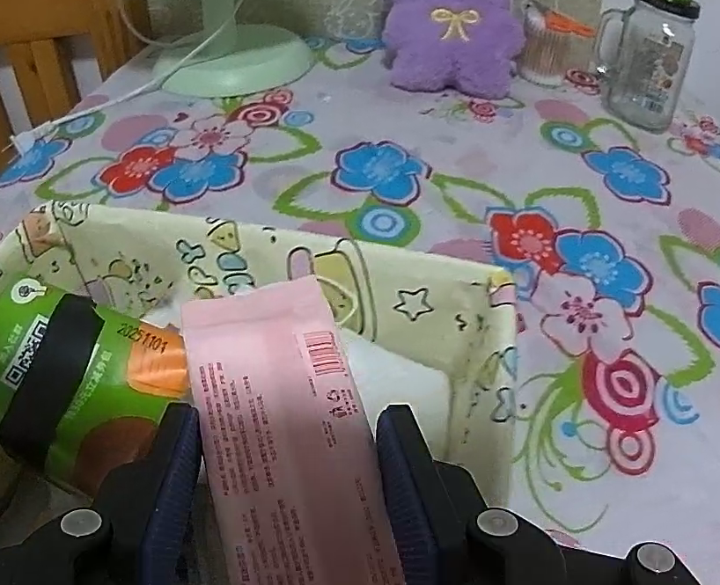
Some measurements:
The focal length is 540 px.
<question>Roughly how much farther back than the surface at (492, 515) is the surface at (582, 464)?</question>
<answer>15.3 centimeters</answer>
<question>Would the surface at (400, 472) be farther from the viewpoint than the surface at (616, 100)?</question>
<answer>no</answer>
<question>How far into the scene is the surface at (643, 95), counting from the camera?</question>
<answer>45.9 centimeters</answer>
<question>Of the surface at (643, 129) and the surface at (545, 415), which one is farther from the camera?</question>
<answer>the surface at (643, 129)</answer>
<question>In three-dimensional space, how far apart are the surface at (545, 415) and the surface at (643, 129)?</question>
<answer>37.6 centimeters</answer>
